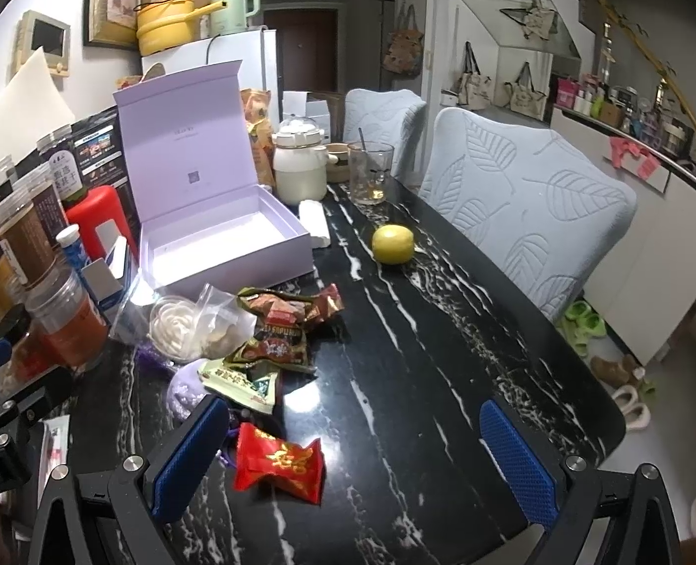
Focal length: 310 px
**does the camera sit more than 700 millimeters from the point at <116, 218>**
nope

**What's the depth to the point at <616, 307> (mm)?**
approximately 1139 millimeters

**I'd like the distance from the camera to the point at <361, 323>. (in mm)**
approximately 334 millimeters

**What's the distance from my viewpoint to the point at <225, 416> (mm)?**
approximately 104 millimeters

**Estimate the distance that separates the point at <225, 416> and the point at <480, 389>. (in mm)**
approximately 245 millimeters

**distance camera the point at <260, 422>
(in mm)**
approximately 241 millimeters

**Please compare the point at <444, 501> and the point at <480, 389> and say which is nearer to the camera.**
the point at <444, 501>

